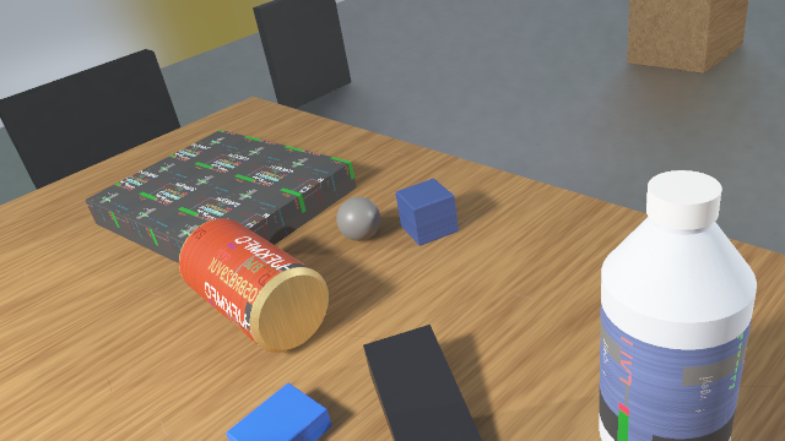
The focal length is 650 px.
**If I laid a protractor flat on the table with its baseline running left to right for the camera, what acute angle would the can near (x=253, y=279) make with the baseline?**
about 48°

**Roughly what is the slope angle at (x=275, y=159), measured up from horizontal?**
about 0°

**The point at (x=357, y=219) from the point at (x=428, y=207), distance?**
about 6.3 cm

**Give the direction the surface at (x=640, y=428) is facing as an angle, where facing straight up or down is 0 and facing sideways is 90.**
about 90°

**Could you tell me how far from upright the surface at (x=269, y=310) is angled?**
about 0°

